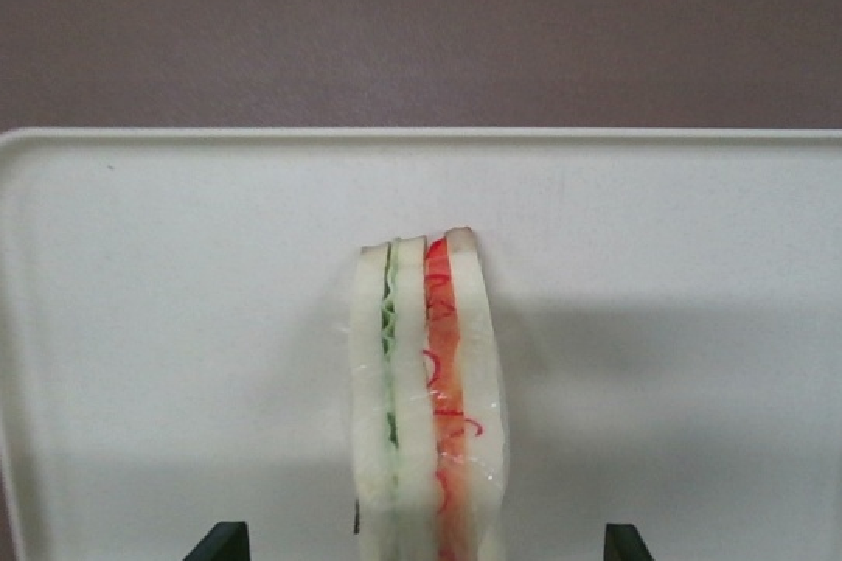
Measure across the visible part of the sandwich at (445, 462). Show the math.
Actual span ≈ 4.7 cm
Endpoints: (353, 469), (508, 458)
Apparent span = √((508 − 353)² + (469 − 458)²) = 155 px
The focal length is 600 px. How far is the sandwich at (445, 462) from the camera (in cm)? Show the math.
Depth = focal length × actual span / apparent span = 600 × 4.7 / 155 = 18.2 cm
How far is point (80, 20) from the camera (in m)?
0.226
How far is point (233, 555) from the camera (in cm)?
14.0
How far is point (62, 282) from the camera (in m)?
0.245
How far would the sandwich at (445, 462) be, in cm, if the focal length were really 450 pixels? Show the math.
Depth = focal length × actual span / apparent span = 450 × 4.7 / 155 = 13.6 cm
